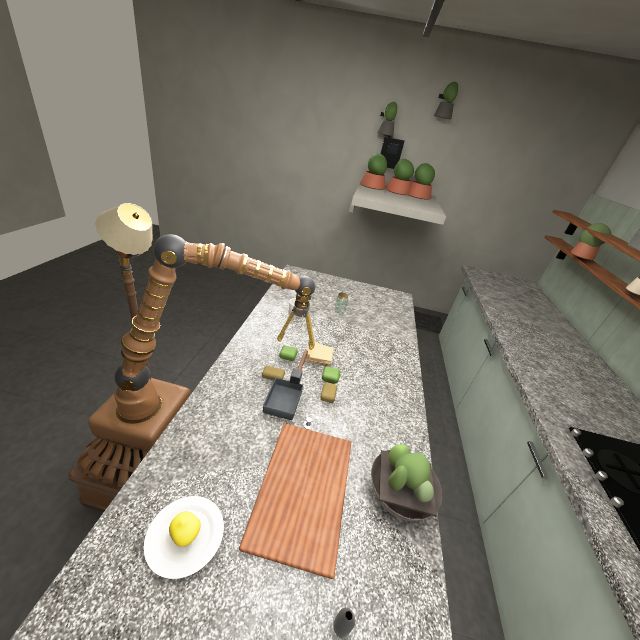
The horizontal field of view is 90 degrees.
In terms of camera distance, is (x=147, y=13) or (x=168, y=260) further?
(x=147, y=13)

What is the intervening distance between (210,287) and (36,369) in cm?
195.2

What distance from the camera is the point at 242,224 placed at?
4.47 metres

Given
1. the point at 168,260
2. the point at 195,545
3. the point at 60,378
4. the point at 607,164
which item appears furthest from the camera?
the point at 607,164

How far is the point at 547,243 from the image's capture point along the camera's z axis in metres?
3.86

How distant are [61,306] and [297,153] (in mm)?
3124

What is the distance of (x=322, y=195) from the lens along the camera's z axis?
4.06m

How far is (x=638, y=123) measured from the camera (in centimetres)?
313.4

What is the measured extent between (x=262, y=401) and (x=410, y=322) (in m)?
1.35

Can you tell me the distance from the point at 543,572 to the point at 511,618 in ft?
1.24

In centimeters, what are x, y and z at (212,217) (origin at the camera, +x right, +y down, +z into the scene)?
(-152.3, -145.2, 450.3)

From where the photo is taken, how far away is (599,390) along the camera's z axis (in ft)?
6.68

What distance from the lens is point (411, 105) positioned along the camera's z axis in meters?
3.41

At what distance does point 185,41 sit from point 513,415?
15.768 feet

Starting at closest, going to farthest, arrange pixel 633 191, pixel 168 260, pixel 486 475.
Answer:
pixel 168 260 < pixel 486 475 < pixel 633 191

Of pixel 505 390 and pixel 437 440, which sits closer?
pixel 505 390

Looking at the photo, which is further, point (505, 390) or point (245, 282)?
point (245, 282)

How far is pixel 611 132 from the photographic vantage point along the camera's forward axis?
3.21 meters

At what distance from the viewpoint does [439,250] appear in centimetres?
414.4

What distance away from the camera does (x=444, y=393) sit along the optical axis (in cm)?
318.3

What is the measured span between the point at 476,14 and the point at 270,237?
304.7cm

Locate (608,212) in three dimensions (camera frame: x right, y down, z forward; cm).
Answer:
(242.4, -90.3, 267.0)

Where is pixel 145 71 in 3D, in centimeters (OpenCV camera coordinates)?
(-204.0, -290.5, 371.5)
